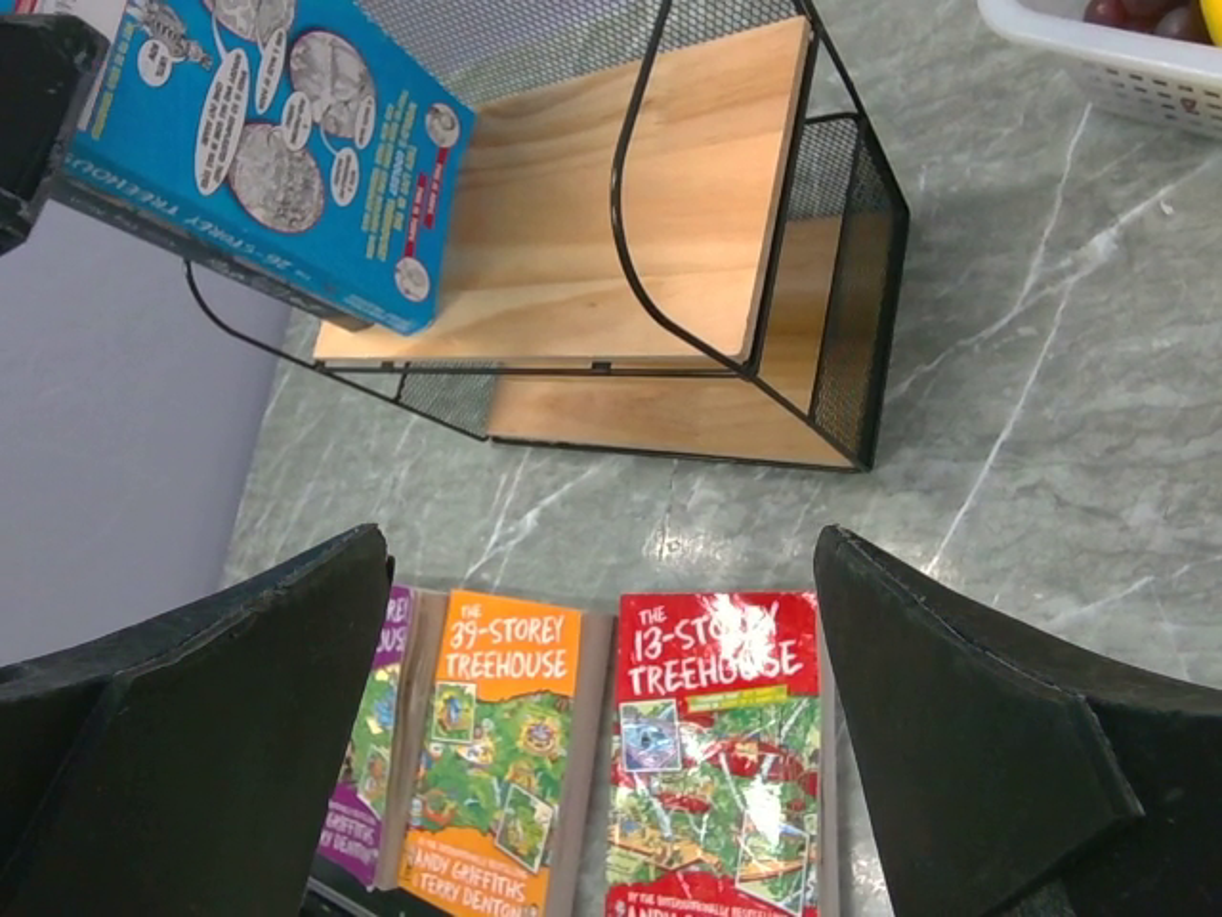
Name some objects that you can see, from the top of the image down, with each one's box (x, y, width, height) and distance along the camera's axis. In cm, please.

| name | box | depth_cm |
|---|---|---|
| white plastic basket | [978, 0, 244, 139] | 32.7 |
| blue box | [0, 0, 474, 334] | 33.0 |
| wooden shelf rack | [288, 0, 621, 470] | 30.9 |
| orange book | [399, 590, 216, 327] | 47.4 |
| red book | [605, 592, 218, 325] | 40.5 |

